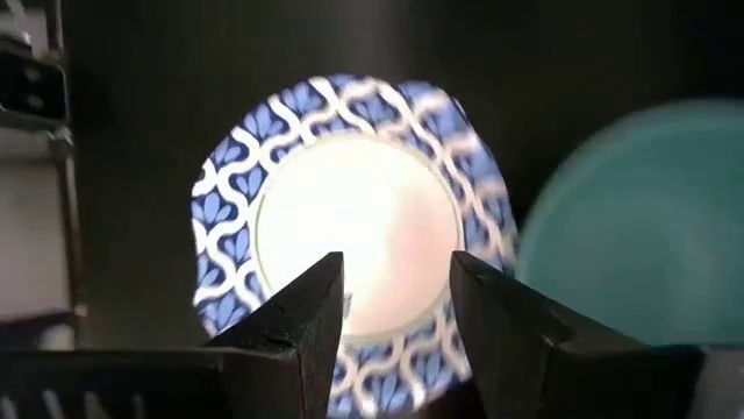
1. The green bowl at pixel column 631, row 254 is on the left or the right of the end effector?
right
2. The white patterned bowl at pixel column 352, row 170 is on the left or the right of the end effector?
left
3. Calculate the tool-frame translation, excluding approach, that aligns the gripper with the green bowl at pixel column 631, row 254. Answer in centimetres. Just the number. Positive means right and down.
13.8, 4.3
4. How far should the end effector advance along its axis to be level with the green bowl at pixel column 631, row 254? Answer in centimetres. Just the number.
9.4
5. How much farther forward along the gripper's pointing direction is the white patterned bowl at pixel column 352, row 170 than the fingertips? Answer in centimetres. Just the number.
14.0
